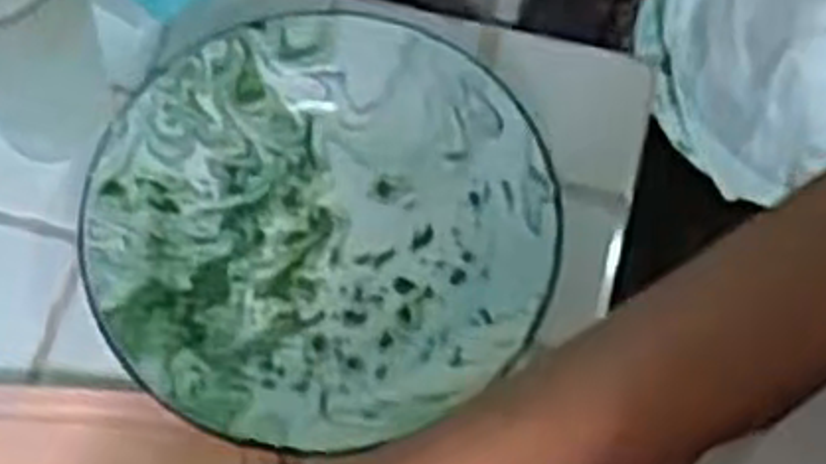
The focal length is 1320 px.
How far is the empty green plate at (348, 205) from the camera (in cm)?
62.0
